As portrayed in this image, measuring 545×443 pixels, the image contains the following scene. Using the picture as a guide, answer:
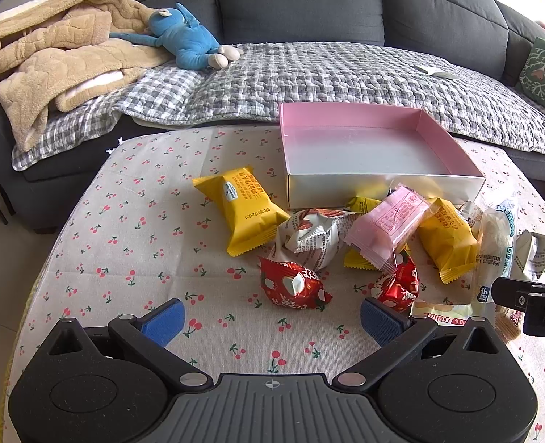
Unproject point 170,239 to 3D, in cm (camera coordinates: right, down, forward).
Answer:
(-11.2, 1.9, 28.2)

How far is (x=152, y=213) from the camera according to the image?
313mm

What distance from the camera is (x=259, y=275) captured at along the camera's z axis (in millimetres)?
248

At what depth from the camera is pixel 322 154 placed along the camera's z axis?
370 millimetres

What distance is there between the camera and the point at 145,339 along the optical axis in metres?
0.08

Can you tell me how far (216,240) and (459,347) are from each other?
0.25 m

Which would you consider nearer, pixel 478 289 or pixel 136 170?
pixel 478 289

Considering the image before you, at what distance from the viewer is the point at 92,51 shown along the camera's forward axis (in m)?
0.50

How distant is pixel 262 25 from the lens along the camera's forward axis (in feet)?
2.36

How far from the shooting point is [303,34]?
73.4 centimetres

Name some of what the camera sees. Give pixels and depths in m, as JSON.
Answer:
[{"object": "pink-lined box", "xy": [364, 116], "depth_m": 0.411}, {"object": "grey-checked quilt", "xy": [327, 76], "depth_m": 0.454}, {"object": "bare pink box", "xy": [374, 155], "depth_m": 0.365}, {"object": "cherry-printed cream tablecloth", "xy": [128, 239], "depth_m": 0.285}, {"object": "red candy", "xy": [291, 284], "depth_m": 0.190}, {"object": "blue plush toy", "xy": [186, 43], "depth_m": 0.600}]

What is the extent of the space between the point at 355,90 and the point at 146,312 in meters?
0.47

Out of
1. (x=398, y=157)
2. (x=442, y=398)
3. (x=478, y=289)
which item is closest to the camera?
(x=442, y=398)

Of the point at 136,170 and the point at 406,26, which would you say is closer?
the point at 136,170

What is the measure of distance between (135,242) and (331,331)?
0.751ft

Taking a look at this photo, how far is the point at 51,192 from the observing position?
1.911 feet

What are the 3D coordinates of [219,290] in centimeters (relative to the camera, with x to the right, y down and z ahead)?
(-4.8, 6.3, 23.9)

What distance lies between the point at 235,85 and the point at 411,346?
51.1cm
